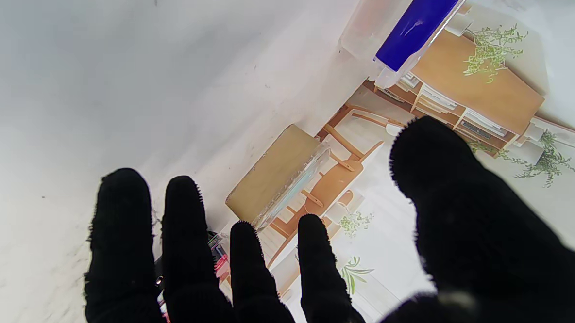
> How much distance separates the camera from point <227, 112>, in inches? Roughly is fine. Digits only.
8
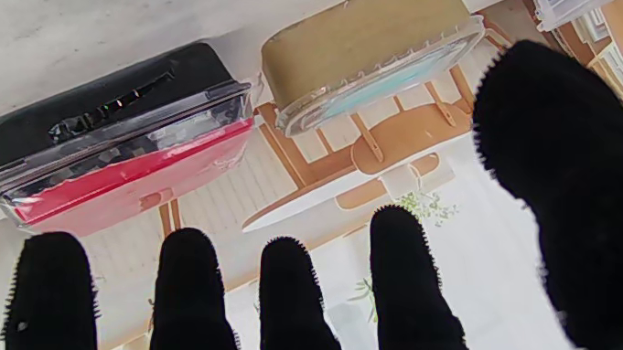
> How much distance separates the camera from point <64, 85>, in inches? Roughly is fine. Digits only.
11
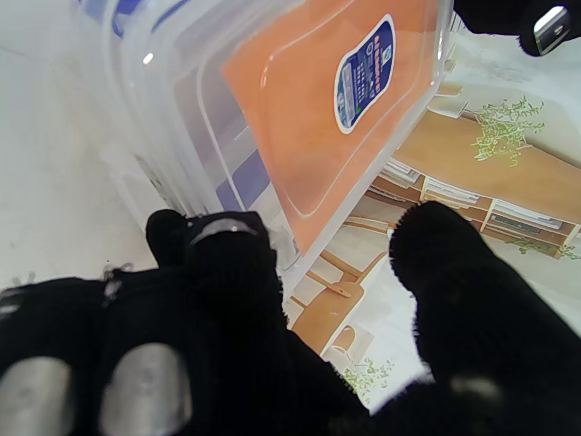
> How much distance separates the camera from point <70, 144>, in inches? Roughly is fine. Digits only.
6
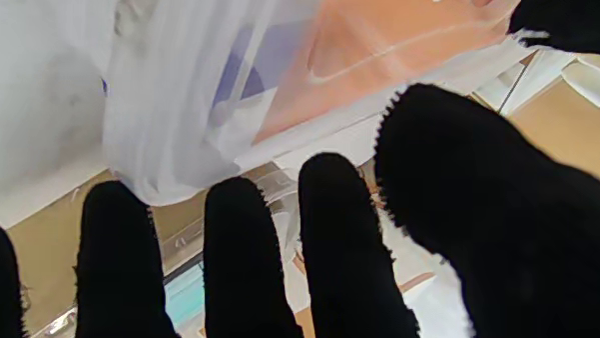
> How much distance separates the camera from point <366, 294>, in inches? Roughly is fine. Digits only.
4
